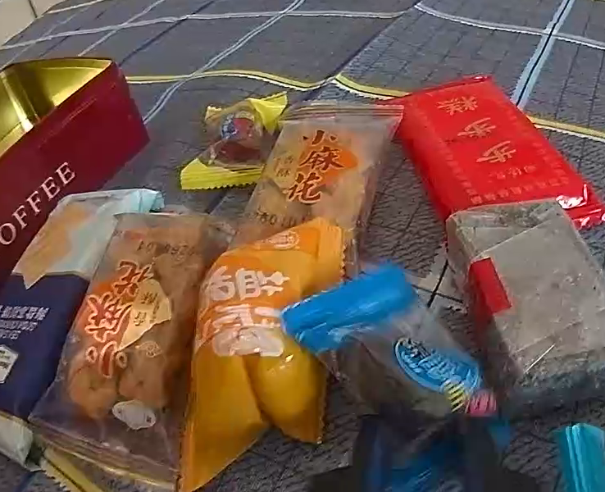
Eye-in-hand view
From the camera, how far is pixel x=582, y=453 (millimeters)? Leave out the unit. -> 95
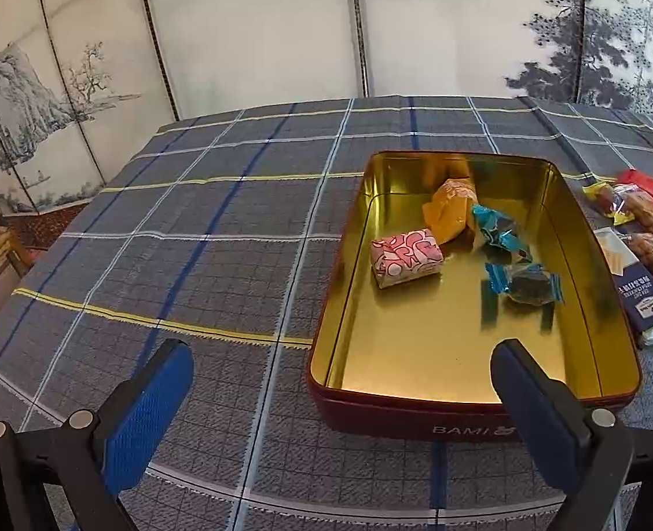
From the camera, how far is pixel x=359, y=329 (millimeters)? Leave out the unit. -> 237
